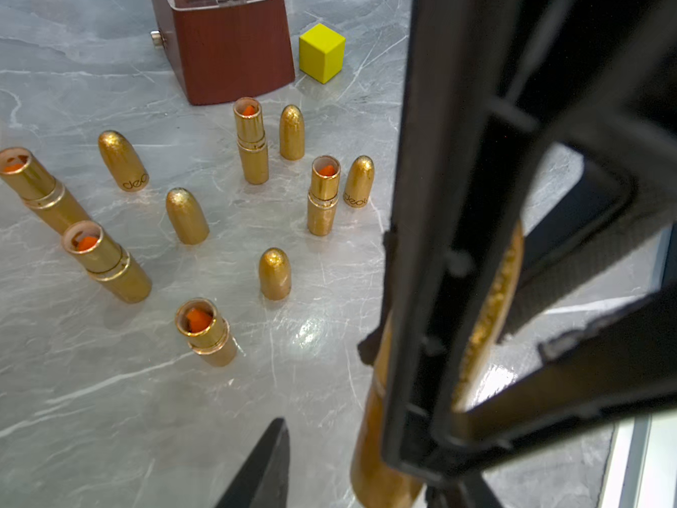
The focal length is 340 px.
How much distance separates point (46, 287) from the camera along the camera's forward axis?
20.6 centimetres

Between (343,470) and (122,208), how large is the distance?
204mm

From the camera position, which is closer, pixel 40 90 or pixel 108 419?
pixel 108 419

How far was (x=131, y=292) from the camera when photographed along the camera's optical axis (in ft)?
0.65

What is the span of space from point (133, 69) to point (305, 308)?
24.1 cm

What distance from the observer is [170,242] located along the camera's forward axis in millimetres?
226

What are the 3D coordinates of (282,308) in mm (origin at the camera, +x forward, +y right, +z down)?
(215, -34, 31)

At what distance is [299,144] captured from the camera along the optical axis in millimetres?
255

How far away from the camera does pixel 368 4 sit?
373mm

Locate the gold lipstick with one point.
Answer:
[378, 468]

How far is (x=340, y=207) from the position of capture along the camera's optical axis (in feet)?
0.83

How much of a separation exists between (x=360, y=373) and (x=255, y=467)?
133mm

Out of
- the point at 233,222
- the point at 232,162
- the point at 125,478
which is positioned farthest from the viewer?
the point at 232,162

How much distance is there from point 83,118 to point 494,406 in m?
0.32

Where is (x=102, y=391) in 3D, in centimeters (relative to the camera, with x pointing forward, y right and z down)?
(18.7, -12.2, 6.6)

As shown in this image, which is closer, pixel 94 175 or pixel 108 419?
pixel 108 419

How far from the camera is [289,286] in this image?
8.43 inches

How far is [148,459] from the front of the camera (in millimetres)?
176
